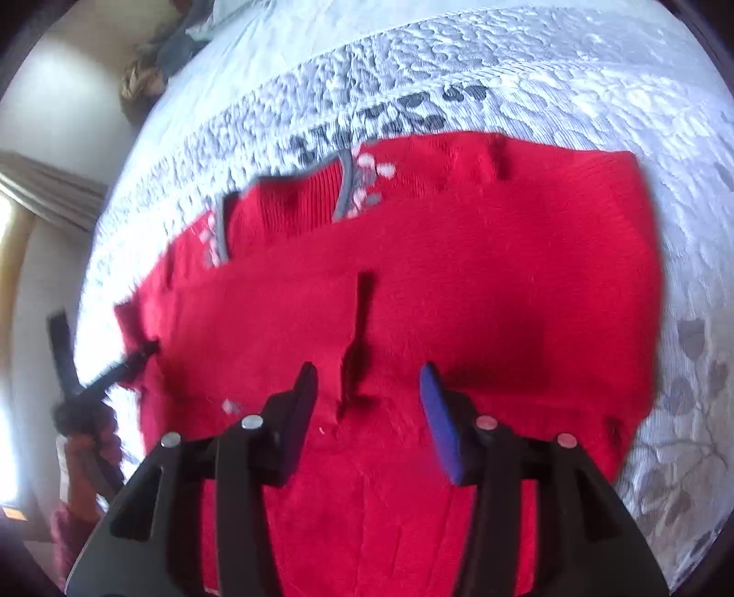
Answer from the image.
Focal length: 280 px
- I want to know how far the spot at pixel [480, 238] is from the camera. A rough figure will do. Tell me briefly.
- From where the picture was taken, the spot at pixel [480, 238] is about 14 centimetres away.
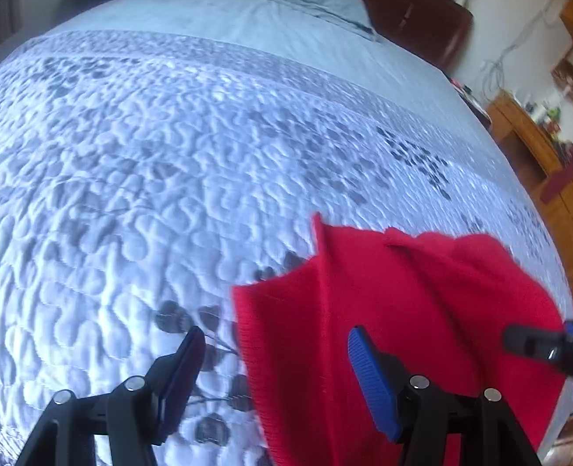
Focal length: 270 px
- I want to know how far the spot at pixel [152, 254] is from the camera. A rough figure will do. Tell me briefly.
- From where the picture was taken, the spot at pixel [152, 254] is about 17 centimetres away.
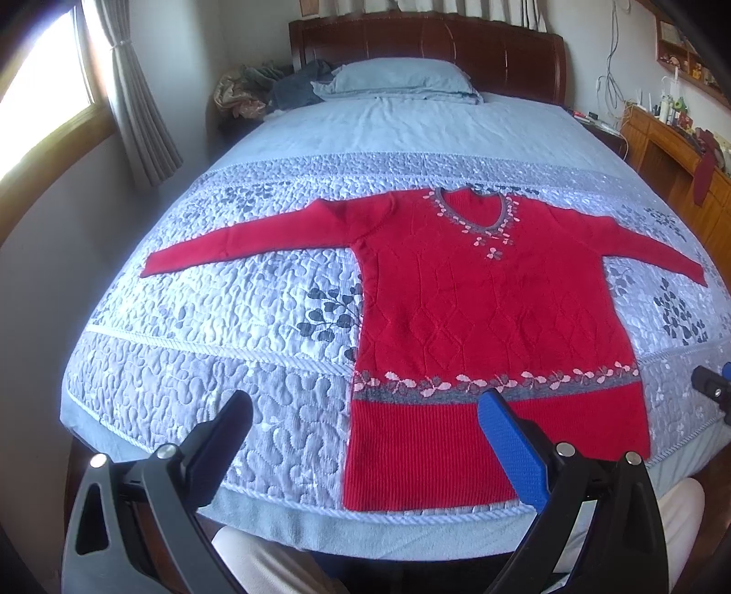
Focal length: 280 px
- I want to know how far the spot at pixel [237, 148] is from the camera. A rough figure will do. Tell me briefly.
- From where the picture was taken, the spot at pixel [237, 148] is about 88 centimetres away.
